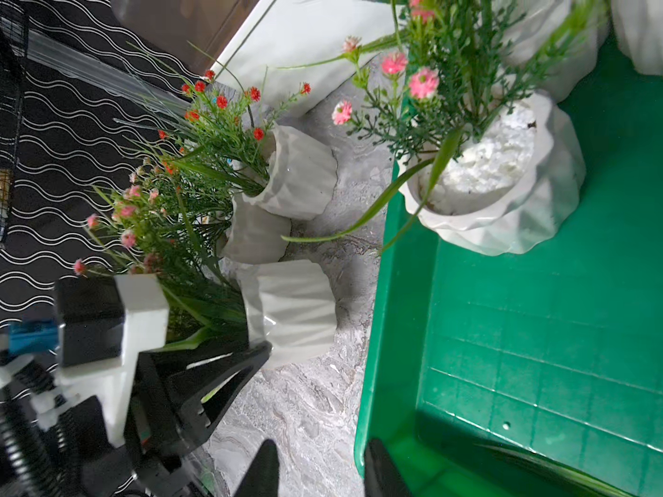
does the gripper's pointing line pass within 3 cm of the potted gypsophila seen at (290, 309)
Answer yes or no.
No
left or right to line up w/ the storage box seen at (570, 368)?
Right
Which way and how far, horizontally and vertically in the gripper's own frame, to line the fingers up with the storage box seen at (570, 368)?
Right: 15.2 cm, down: 4.7 cm
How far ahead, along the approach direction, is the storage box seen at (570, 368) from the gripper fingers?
9.2 cm
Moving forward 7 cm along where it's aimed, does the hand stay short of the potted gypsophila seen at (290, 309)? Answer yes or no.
Yes
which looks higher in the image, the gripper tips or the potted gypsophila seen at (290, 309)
The potted gypsophila seen at (290, 309)
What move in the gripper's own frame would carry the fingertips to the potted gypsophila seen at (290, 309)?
Left: 3.1 cm, down: 5.5 cm, forward: 16.8 cm
